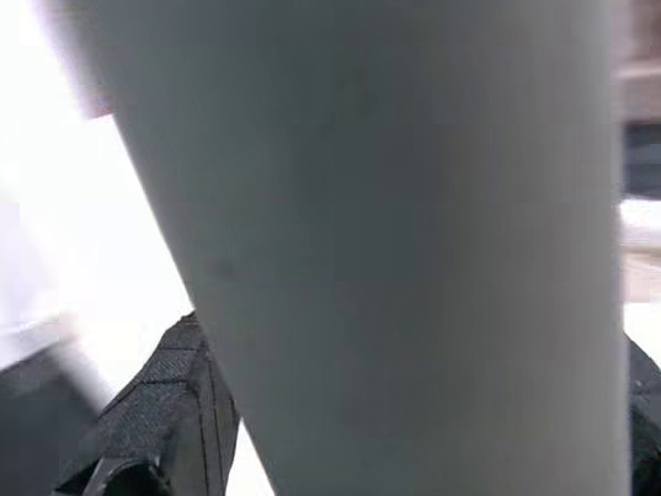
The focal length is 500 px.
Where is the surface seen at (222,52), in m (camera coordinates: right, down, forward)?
(-0.009, -0.017, 0.043)

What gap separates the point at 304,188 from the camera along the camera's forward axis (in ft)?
0.150

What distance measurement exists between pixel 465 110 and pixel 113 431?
0.185 ft

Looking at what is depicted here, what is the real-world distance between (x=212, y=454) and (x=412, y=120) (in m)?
0.057

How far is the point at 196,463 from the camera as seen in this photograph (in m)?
0.068

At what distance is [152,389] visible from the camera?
6.8cm

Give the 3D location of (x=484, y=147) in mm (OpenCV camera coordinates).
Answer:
(14, -9, 44)

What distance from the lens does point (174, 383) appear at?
0.226 ft

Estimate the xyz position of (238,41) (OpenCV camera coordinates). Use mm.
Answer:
(-8, -18, 43)

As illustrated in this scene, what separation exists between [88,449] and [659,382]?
0.252ft

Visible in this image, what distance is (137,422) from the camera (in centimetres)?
6.3

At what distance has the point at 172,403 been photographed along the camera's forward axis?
6.6 cm

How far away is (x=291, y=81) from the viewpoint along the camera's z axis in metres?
0.043

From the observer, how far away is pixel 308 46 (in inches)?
1.65

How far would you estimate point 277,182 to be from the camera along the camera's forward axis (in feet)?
0.151

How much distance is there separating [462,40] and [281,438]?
0.149 feet
